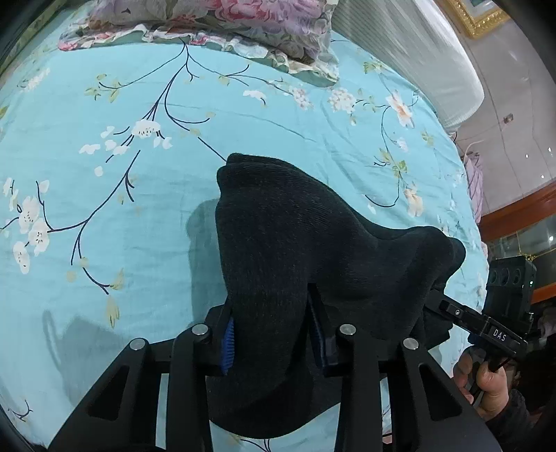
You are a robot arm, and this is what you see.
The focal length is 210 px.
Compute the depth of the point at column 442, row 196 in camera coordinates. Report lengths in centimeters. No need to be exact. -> around 35 cm
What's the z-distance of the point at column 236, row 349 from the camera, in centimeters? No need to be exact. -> around 8 cm
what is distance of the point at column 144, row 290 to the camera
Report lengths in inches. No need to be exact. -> around 5 in
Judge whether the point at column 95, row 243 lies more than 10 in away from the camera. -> no
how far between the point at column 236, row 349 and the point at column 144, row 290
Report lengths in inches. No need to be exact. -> around 3 in
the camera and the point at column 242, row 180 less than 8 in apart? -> yes
